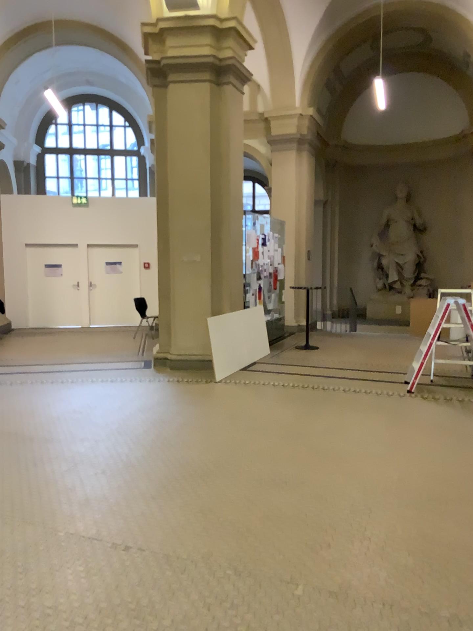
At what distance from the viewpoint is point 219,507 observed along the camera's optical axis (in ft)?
10.5

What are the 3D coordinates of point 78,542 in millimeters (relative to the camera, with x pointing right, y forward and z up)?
(-857, 2812, -1234)

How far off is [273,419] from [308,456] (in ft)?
3.08

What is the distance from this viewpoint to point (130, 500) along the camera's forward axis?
10.8 feet

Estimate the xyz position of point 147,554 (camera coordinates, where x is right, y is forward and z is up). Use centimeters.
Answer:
(-46, 269, -124)

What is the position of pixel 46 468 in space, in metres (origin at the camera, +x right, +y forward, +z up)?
(-1.39, 3.80, -1.13)

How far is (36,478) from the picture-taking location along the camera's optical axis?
3.64 m

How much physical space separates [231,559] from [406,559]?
89 centimetres

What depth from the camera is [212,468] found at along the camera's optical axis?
3805mm

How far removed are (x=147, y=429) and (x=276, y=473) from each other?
144cm

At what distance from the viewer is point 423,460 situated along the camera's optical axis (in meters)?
3.94

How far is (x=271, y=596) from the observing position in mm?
2369

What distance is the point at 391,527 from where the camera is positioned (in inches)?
117

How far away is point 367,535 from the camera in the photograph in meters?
2.88

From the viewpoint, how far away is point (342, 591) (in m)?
2.40
